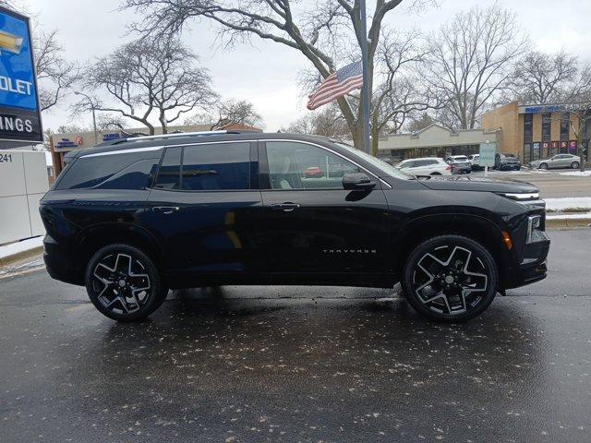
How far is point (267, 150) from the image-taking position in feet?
13.8

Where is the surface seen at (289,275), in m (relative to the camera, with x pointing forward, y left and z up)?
(4.22, 0.06, -0.53)

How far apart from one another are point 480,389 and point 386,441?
899mm

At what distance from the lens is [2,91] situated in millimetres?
9828

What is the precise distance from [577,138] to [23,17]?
48.2 m

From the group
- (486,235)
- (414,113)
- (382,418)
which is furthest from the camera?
(414,113)

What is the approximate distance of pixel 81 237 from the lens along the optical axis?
4.39 metres

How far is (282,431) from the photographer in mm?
2562

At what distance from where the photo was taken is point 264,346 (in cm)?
375

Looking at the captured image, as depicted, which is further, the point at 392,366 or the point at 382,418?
the point at 392,366

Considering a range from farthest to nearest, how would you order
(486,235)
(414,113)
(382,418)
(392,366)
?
(414,113)
(486,235)
(392,366)
(382,418)

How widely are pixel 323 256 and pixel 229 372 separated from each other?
1.38 meters

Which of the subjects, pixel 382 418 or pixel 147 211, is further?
pixel 147 211

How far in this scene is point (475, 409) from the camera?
2.70 meters

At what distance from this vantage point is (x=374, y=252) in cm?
402

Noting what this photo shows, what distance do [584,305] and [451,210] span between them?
189 centimetres

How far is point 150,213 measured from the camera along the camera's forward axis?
14.0 feet

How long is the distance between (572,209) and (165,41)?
17604mm

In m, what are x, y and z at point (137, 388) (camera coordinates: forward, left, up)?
(3.15, 1.16, -1.22)

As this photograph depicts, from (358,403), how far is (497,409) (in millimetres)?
857

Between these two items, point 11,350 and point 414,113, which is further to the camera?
point 414,113

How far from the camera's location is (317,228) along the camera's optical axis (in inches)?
159

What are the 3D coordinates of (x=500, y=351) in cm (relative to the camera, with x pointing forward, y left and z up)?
(348, -165, -105)
